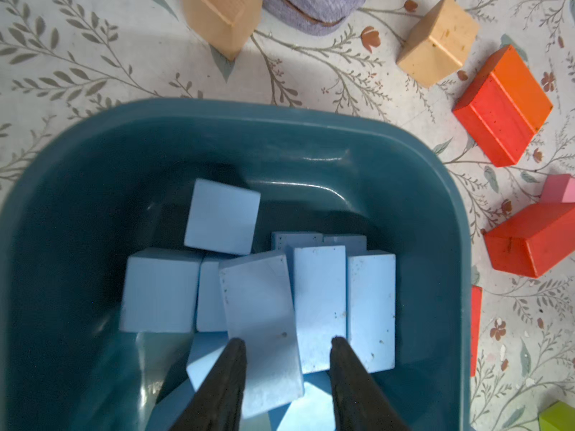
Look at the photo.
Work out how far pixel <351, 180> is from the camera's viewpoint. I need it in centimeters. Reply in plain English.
Pixel <351, 180> has a depth from the camera of 14.2 centimeters.

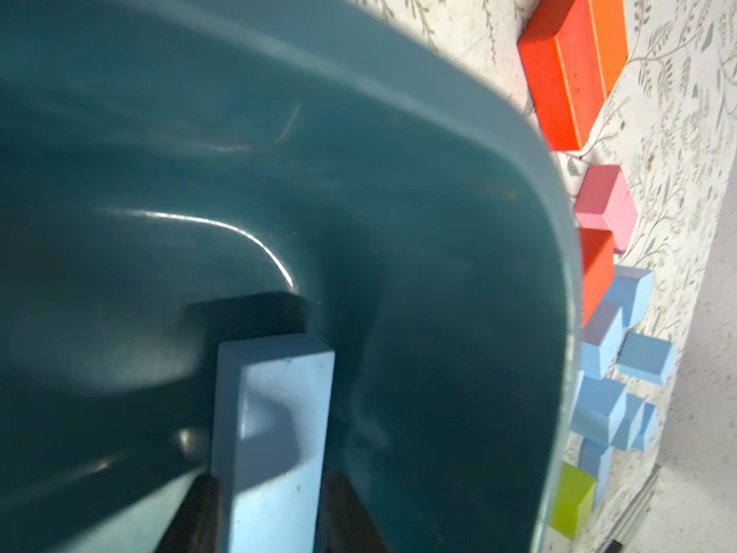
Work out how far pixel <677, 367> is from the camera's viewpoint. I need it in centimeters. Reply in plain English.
Pixel <677, 367> has a depth from the camera of 65.8 centimeters.

